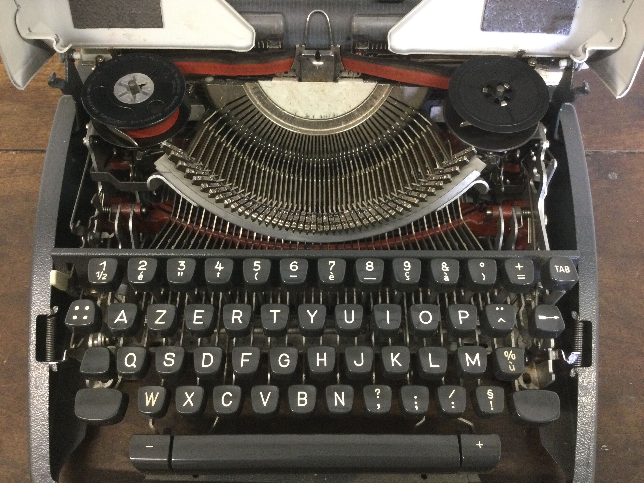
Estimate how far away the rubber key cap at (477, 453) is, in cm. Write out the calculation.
Endpoints: (461, 452), (500, 452)
Actual span: about 2.0 cm
Span in pixels = 500 - 461 = 39 px
Focal length: about 580 px
Depth = focal length * actual span / span in pixels = 580 * 2.0 / 39 = 29.7 cm
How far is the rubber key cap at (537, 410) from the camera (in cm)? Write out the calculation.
Endpoints: (509, 407), (560, 407)
Actual span: about 2.6 cm
Span in pixels = 560 - 509 = 51 px
Depth = focal length * actual span / span in pixels = 580 * 2.6 / 51 = 29.6 cm
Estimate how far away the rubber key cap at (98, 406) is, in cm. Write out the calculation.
Endpoints: (74, 406), (127, 406)
Actual span: about 2.7 cm
Span in pixels = 127 - 74 = 53 px
Depth = focal length * actual span / span in pixels = 580 * 2.7 / 53 = 29.5 cm
